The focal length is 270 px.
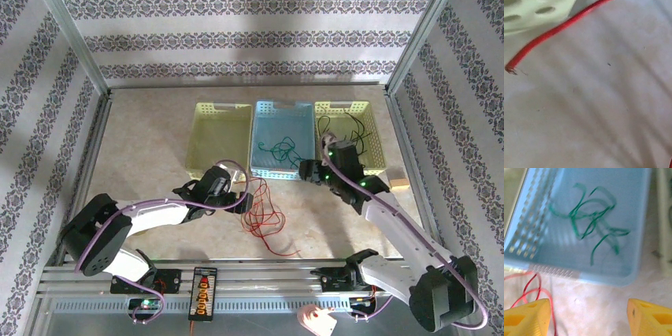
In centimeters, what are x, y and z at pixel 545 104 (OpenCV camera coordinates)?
(-2.0, 1.0, 13.3)

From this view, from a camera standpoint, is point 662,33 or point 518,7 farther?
point 662,33

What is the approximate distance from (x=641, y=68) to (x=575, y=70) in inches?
1.49

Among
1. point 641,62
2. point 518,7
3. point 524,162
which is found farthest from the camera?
point 641,62

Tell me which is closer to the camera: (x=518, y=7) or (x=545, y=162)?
(x=518, y=7)

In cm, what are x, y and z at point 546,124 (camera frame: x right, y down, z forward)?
(-2.0, 1.9, 13.1)

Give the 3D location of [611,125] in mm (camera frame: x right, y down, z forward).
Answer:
(12, 22, 139)

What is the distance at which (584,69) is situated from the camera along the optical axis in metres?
0.141

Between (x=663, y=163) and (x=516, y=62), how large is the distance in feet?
0.305

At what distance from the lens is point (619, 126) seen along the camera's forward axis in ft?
0.458

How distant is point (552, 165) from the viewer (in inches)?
5.06

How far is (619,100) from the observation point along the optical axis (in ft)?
0.466

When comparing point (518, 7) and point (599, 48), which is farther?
point (599, 48)

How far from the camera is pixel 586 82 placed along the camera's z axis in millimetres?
140

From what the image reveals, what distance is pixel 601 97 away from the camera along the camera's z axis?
0.140m

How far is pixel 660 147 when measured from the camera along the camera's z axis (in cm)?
14.3

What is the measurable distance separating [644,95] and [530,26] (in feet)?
0.227

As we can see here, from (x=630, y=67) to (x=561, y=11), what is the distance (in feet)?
0.157

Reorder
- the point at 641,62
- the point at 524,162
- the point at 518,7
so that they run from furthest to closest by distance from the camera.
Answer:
the point at 641,62, the point at 524,162, the point at 518,7

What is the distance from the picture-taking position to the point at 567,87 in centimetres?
13.7

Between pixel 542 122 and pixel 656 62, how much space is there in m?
0.072

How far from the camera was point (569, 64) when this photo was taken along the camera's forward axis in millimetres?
139
